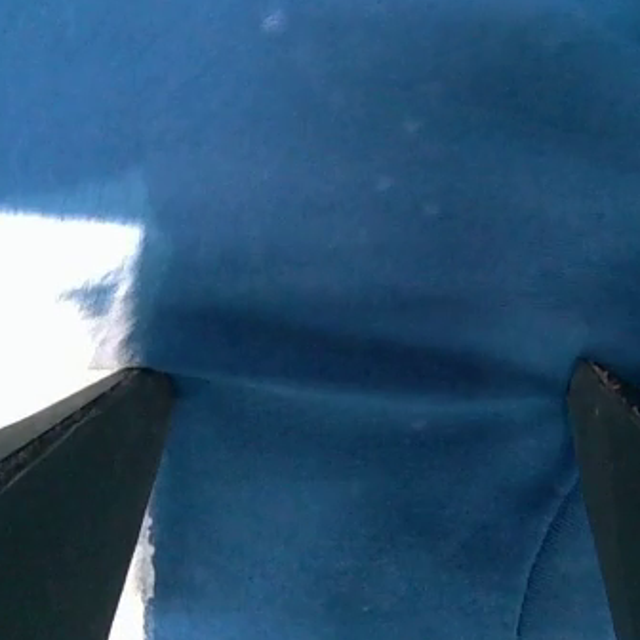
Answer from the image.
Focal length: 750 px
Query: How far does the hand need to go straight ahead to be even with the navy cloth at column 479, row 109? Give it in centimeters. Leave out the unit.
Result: 2.7
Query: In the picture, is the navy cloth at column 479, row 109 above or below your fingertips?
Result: above
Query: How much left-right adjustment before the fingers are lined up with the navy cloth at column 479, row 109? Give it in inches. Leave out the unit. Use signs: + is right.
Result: +0.8
